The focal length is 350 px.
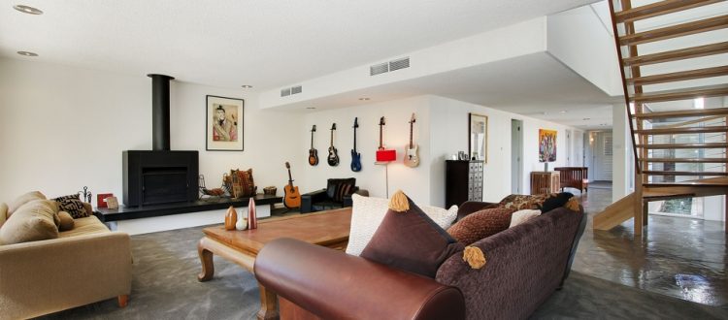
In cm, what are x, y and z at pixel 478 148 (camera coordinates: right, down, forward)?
(217, -21, 667)

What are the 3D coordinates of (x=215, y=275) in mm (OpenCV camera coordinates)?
(-1333, 1038, 3143)

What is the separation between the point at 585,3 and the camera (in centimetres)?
290

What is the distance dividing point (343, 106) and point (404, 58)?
246cm

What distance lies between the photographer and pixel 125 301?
2545 millimetres

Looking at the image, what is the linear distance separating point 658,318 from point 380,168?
14.2 ft

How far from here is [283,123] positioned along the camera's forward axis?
736 centimetres

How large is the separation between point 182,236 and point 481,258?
456 cm

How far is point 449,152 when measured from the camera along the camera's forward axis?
19.5ft

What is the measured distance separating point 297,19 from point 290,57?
1257 mm

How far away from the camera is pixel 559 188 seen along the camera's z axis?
912 centimetres

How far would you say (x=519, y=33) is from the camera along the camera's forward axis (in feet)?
11.0

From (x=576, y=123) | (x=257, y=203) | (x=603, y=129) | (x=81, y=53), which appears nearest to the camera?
(x=81, y=53)

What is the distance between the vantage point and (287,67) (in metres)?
4.95

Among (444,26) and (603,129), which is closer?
(444,26)

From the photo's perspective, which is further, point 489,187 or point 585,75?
point 489,187

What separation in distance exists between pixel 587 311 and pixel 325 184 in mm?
5368

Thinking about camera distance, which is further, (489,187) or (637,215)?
(489,187)

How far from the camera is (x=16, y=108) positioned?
15.0 feet

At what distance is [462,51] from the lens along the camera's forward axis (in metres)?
3.78

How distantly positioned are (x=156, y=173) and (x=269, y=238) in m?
3.64

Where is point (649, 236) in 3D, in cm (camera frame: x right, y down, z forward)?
(389, 104, 477)

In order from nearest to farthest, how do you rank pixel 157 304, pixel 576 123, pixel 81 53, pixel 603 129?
pixel 157 304
pixel 81 53
pixel 576 123
pixel 603 129
